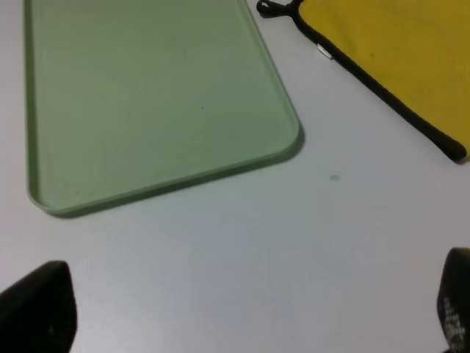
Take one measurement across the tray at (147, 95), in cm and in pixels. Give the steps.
Real size ≈ 27.7 cm
Edge pixels: (26, 109), (290, 103)
Size in pixels = √((290 - 26)² + (109 - 103)²) = 264 px
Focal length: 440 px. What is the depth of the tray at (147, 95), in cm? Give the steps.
Depth = focal length · real size / size in pixels = 440 · 27.7 / 264 = 46.2 cm
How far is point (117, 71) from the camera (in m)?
0.503
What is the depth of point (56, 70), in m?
0.507
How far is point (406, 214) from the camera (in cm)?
40.0
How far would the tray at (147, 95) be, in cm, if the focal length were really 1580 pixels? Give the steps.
Depth = focal length · real size / size in pixels = 1580 · 27.7 / 264 = 165.8 cm
